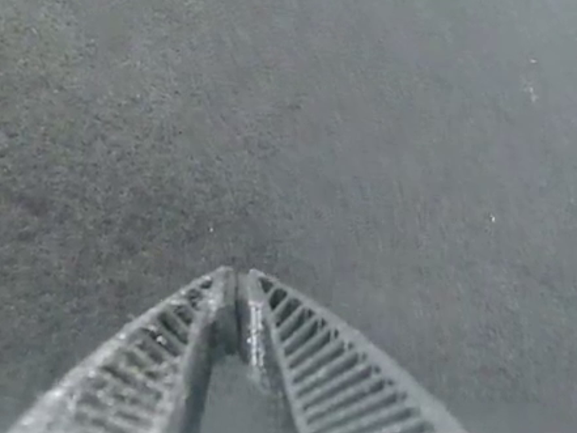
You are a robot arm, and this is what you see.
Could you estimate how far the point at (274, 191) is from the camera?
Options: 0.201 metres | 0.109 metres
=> 0.201 metres
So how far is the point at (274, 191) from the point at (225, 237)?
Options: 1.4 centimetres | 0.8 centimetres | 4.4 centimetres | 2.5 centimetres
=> 2.5 centimetres
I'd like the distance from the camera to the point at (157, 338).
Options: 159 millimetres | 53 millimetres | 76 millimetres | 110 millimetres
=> 110 millimetres
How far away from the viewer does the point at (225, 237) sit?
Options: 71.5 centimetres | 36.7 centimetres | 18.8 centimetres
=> 18.8 centimetres
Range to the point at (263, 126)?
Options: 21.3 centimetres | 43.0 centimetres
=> 21.3 centimetres
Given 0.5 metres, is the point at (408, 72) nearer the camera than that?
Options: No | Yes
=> Yes
